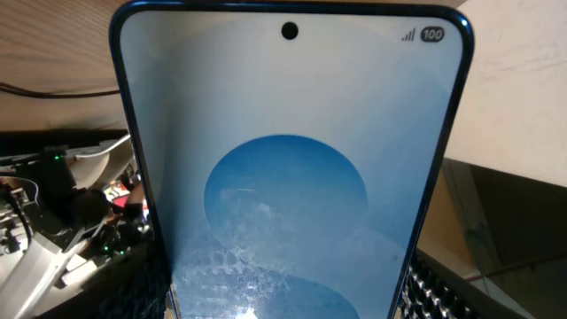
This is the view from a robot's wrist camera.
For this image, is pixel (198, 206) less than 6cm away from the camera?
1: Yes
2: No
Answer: 2
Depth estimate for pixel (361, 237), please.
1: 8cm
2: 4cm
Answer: 1
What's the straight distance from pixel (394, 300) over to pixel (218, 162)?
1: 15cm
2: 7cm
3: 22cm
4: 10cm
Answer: 2
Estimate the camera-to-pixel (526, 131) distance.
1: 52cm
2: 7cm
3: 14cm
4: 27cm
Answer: 1
